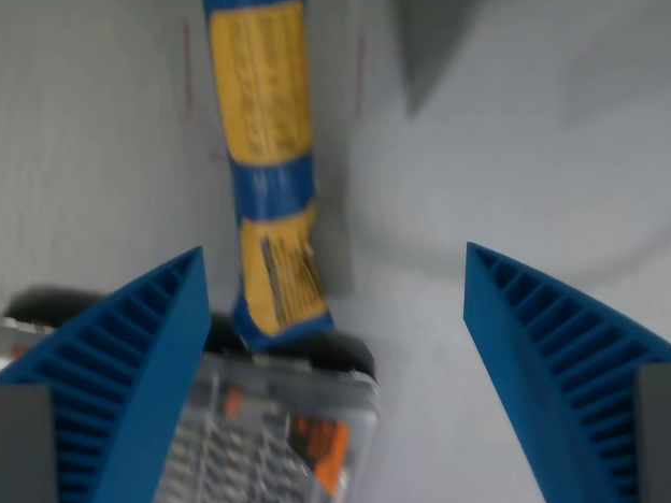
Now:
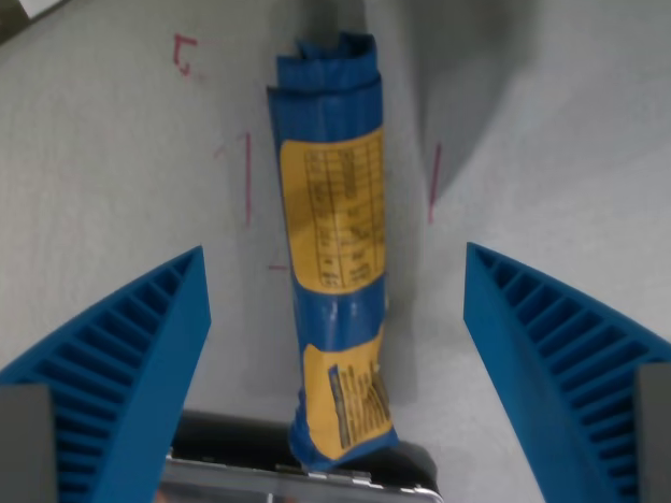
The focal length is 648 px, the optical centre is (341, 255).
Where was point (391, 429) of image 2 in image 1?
[327, 312]
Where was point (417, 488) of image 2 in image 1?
[356, 378]
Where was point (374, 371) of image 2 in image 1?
[306, 249]
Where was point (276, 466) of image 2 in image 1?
[223, 350]
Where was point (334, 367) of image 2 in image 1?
[266, 239]
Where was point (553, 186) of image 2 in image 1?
[469, 78]
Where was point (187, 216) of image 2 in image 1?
[133, 106]
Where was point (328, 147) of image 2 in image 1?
[249, 16]
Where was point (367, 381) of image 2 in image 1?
[297, 256]
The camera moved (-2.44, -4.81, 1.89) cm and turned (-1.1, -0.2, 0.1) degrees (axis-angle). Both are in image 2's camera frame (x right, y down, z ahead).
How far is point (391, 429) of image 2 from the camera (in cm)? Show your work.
Same point in image 1: (327, 312)
Lens distortion: small
With the camera's turn undone = (327, 312) rotated by (1.1, 0.2, -0.1) degrees = (329, 300)
Shift in y = 300 − 429 = -129 px
Pixels from centre = 300 − 255 = 45 px
Depth = (focal length × move down − pixels from centre × move ahead) ÷ shift = (648 × (-4.81) − 45 × 1.89) ÷ (-129) = (-3116.88 − 85.05) ÷ (-129) = -3201.93 ÷ (-129) = 24.8 cm
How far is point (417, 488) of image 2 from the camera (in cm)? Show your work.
Same point in image 1: (356, 378)
Lens distortion: small
With the camera's turn undone = (356, 378) rotated by (1.1, 0.2, -0.1) degrees = (358, 365)
Shift in y = 365 − 488 = -123 px
Pixels from centre = 365 − 255 = 110 px
Depth = (focal length × move down − pixels from centre × move ahead) ÷ shift = (648 × (-4.81) − 110 × 1.89) ÷ (-123) = (-3116.88 − 207.9) ÷ (-123) = -3324.78 ÷ (-123) = 27.0 cm
